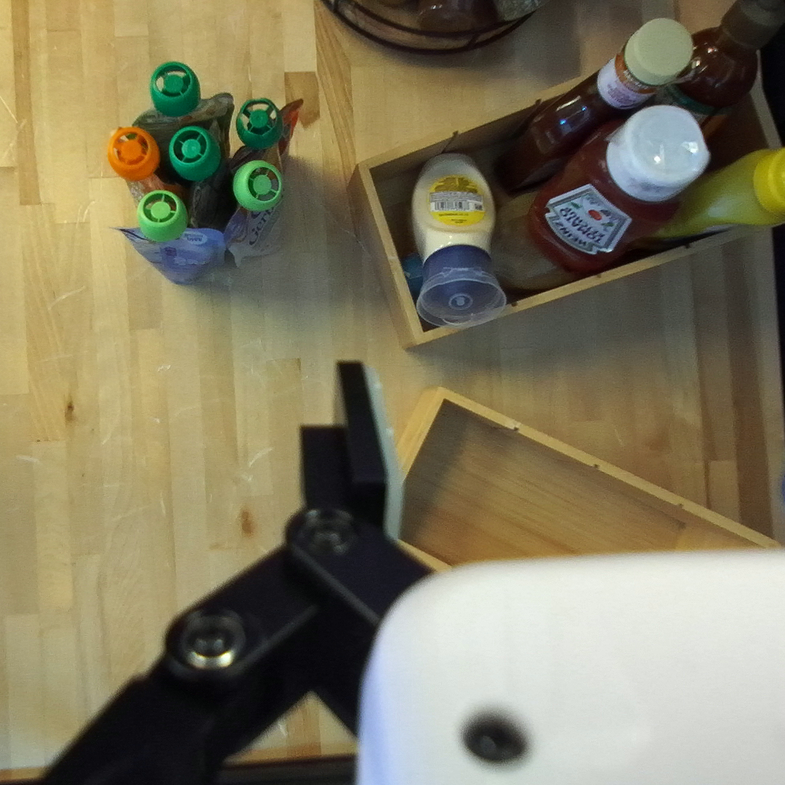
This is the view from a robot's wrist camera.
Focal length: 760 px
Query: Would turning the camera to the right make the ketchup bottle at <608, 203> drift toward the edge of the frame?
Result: No
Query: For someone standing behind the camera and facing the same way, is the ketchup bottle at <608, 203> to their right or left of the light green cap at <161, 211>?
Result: Right
